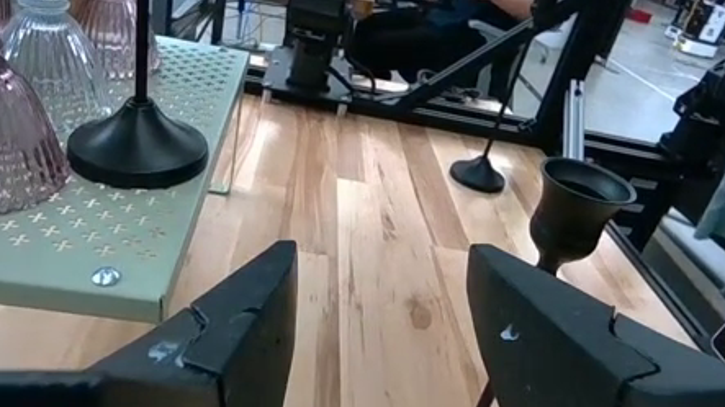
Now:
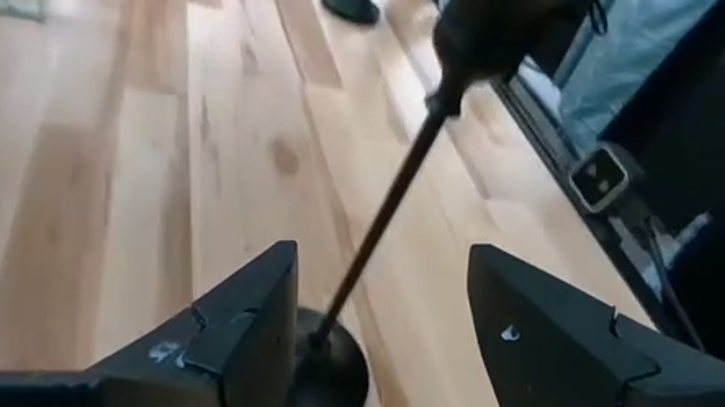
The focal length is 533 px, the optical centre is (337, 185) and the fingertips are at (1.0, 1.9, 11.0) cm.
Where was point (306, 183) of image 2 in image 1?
[438, 336]
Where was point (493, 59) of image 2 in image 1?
[576, 247]
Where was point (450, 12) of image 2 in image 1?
[540, 213]
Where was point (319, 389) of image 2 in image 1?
out of view
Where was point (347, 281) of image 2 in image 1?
out of view
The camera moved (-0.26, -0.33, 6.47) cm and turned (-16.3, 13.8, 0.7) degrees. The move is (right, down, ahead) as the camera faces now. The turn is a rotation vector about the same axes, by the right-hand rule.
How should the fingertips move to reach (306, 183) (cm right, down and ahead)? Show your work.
Same point in image 1: (438, 336)
Lens distortion: small
Corrected for the turn = (438, 336) rotated by (16.3, -13.8, -0.7) degrees = (307, 178)
Parallax in y = 178 - 183 = -5 px, too small to triangulate
Depth ≈ 36.8 cm
Right of the camera = (x - centre x) × depth / focal length = (306 - 337) × 36.8 / 533 = -2.1 cm
Down from the camera = (y - centre y) × depth / focal length = (183 - 185) × 36.8 / 533 = -0.1 cm
From the fingertips = (right, down, depth) - fingertips = (-2.1, -0.1, 36.8) - (1.0, 1.9, 11.0) = (-3.1, -2.0, 25.8) cm
Between the fingers? no
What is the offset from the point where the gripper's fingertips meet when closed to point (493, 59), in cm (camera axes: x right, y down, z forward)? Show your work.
Same point in image 1: (576, 247)
Lens distortion: small
Corrected for the turn = (576, 247) rotated by (16.3, -13.8, -0.7) degrees = (435, 93)
Parallax in x = 435 - 493 = -58 px
Pixels from centre = 435 - 337 = 98 px
Depth = (focal length × move right - pixels from centre × move ahead) / parallax = (533 × (-0.26) - 98 × 6.47) / (-58) = (-138.58 - 634.06) / (-58) = -772.64 / (-58) = 13.3 cm
Right of the camera = (x - centre x) × depth / focal length = (493 - 337) × 13.3 / 533 = 3.9 cm
Down from the camera = (y - centre y) × depth / focal length = (59 - 185) × 13.3 / 533 = -3.1 cm
From the fingertips = (right, down, depth) - fingertips = (3.9, -3.1, 13.3) - (1.0, 1.9, 11.0) = (2.9, -5.0, 2.3) cm
Between the fingers? no
